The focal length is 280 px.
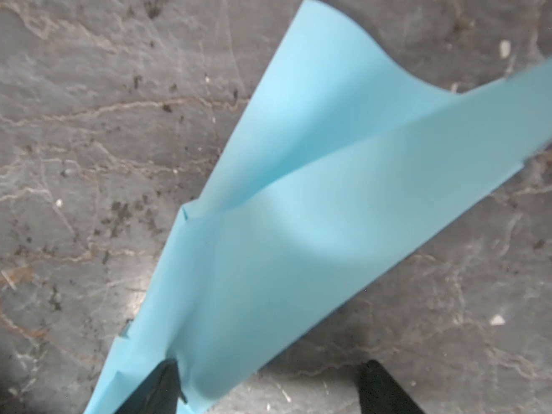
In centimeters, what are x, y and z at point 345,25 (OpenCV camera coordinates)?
(1.8, -4.4, 7.5)

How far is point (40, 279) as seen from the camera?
0.087 metres

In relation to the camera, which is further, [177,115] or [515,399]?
[515,399]

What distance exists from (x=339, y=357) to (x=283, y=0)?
102mm

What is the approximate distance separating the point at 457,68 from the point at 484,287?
0.206 ft

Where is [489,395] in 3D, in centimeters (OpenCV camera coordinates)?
(7.5, 6.2, 9.9)

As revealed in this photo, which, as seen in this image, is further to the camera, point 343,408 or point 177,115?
point 343,408

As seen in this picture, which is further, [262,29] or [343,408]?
[343,408]

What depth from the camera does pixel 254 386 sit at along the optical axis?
9.6cm

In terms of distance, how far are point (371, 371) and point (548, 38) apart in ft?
0.322

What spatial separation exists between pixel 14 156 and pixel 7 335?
0.184ft

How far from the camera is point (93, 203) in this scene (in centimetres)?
8.3

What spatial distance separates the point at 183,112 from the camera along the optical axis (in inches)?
3.08

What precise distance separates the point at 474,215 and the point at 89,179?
11.5cm

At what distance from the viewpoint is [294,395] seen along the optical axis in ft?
0.319

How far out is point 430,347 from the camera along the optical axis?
0.095m

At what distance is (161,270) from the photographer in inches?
3.43

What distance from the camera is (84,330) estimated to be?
0.297 feet

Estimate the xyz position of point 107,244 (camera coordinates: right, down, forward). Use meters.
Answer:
(-0.052, 0.011, 0.085)

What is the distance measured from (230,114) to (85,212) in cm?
5.1

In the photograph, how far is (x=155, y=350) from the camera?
91mm
